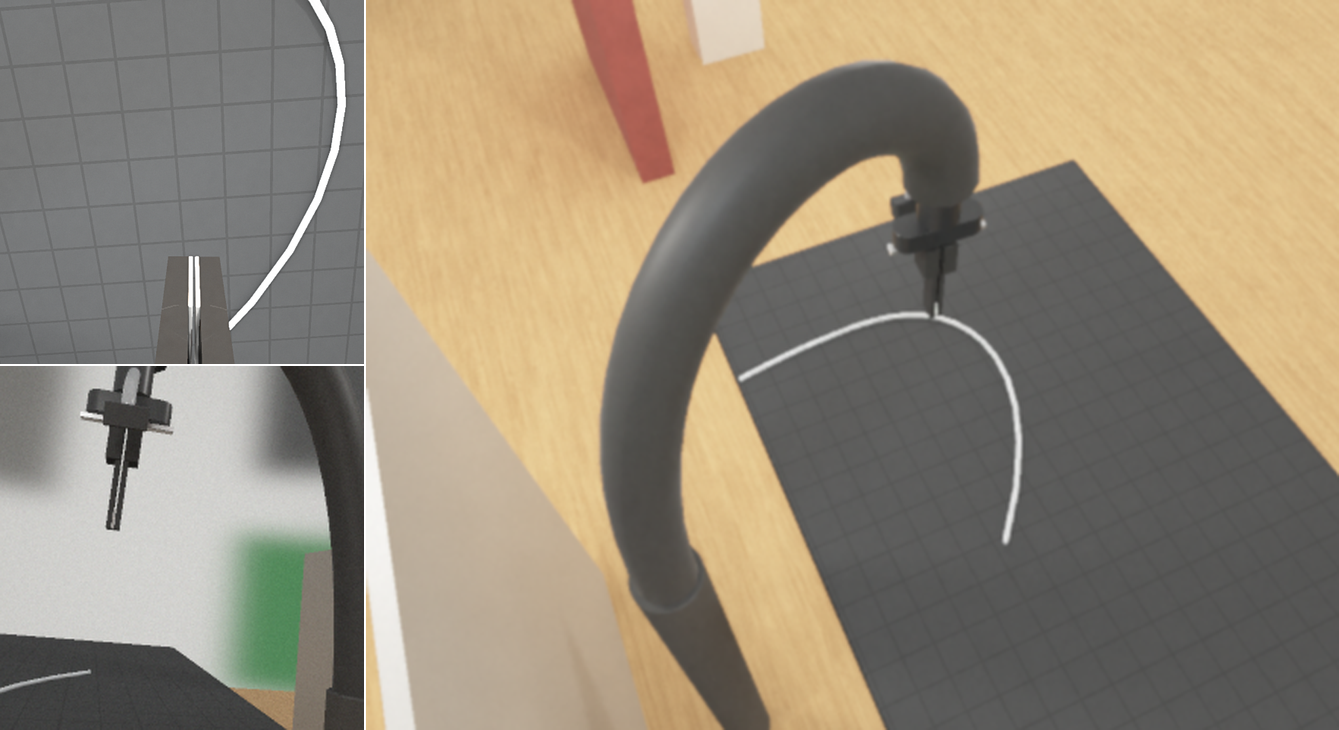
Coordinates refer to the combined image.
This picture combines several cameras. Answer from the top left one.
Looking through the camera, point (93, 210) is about thirty-two centimetres away.
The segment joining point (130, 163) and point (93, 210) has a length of six centimetres.
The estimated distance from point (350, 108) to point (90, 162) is twenty-two centimetres.
